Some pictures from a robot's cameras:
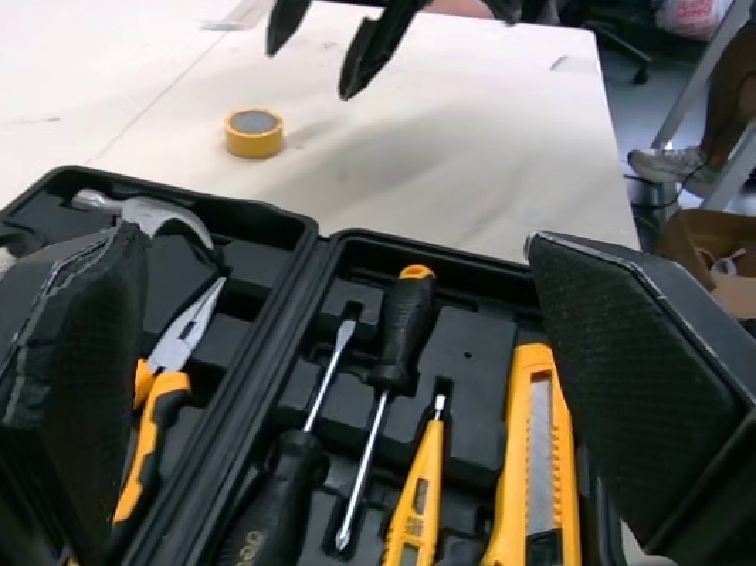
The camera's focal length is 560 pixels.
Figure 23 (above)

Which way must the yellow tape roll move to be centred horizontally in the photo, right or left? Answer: right
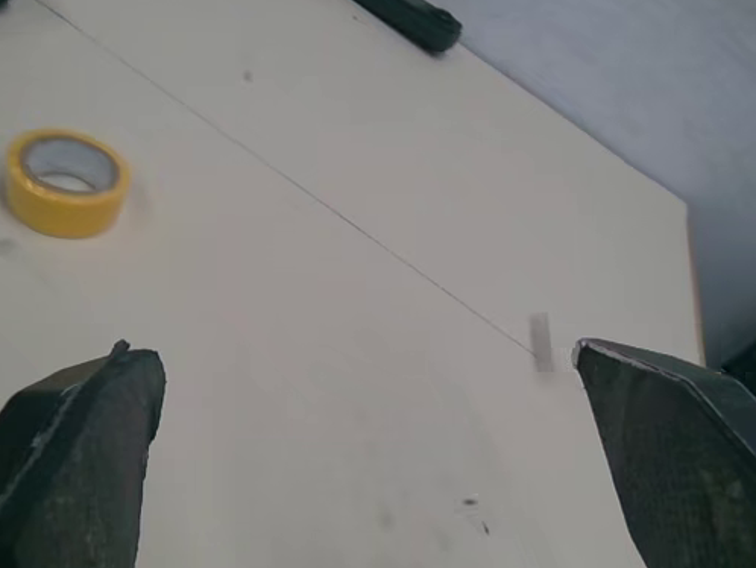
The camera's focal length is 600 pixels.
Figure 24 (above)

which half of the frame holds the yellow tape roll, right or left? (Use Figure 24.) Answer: left
